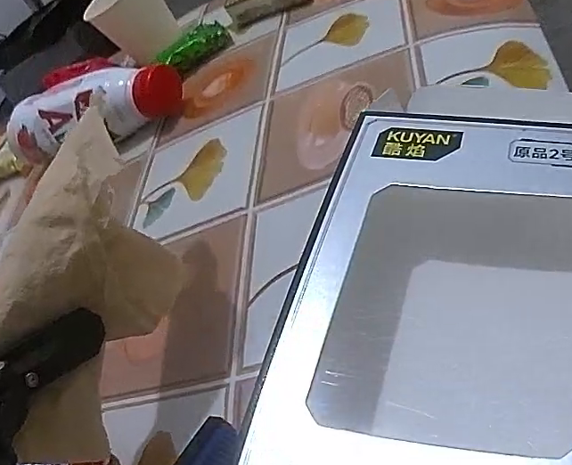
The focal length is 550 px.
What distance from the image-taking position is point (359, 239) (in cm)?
13.2

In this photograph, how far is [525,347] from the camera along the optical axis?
0.100 m

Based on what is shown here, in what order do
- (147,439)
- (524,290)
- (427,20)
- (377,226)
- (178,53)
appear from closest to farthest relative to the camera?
(524,290) < (377,226) < (147,439) < (427,20) < (178,53)

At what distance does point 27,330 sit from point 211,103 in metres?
0.255

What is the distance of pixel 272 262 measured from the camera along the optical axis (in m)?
0.264

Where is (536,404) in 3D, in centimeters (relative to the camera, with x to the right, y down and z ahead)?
(4.6, 3.3, 9.1)

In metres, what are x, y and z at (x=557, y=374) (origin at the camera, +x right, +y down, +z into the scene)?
(0.051, 0.027, 0.094)

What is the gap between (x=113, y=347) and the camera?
291 millimetres

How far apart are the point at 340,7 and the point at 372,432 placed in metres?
0.372

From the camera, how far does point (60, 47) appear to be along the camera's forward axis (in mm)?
1293

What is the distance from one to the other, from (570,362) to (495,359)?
15 millimetres

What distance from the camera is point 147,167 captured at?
0.390 m

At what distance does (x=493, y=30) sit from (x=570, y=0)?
971 mm

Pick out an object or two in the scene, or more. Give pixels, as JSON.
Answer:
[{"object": "silver cable box", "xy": [442, 401]}]

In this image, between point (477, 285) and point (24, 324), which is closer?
point (477, 285)

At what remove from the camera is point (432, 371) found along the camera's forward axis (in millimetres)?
104

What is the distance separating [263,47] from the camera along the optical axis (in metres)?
0.418

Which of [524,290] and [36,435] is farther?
[36,435]
